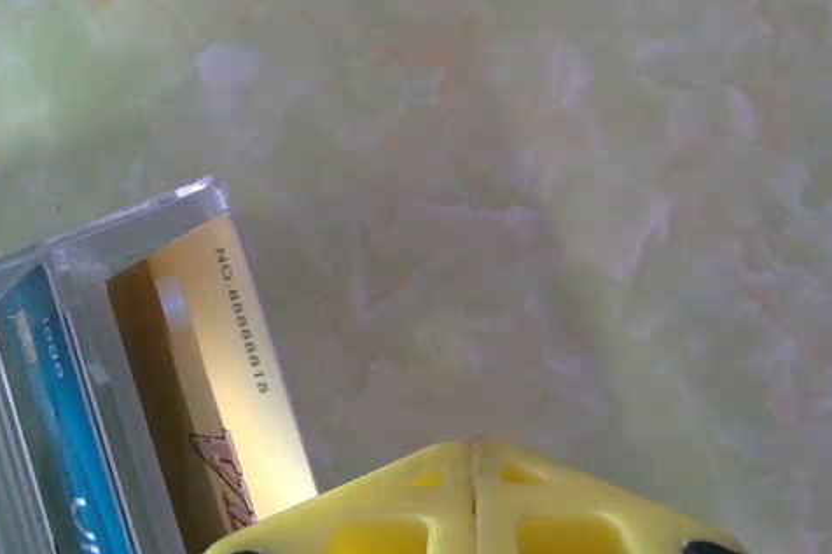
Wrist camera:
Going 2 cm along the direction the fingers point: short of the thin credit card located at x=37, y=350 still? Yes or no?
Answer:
yes
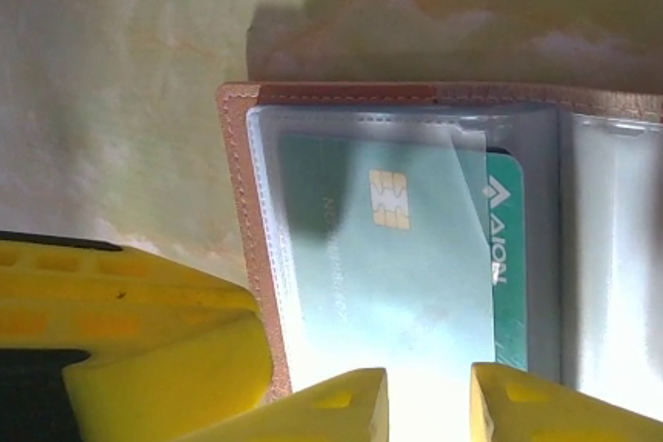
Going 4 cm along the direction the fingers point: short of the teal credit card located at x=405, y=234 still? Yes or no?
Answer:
no
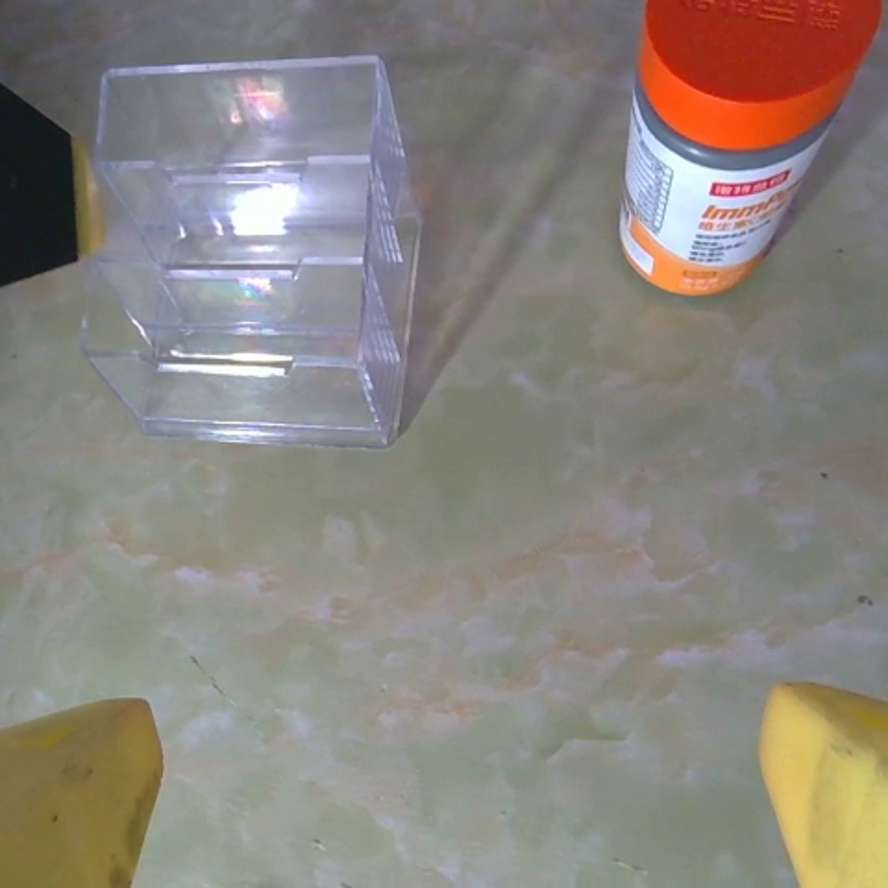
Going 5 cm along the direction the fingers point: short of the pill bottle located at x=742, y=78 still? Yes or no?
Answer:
yes
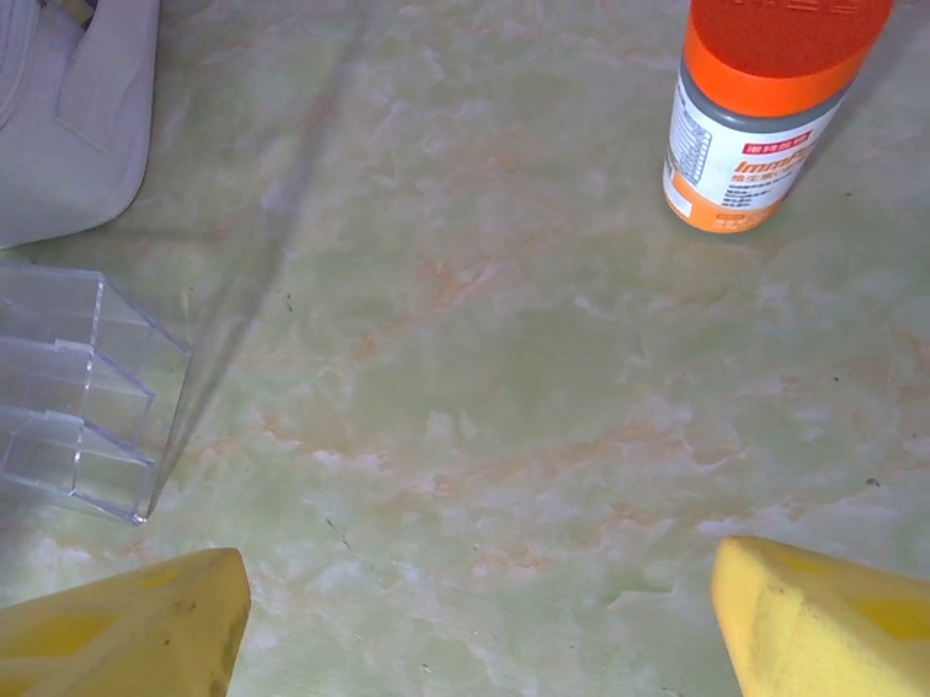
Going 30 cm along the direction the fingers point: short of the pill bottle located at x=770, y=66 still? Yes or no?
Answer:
no
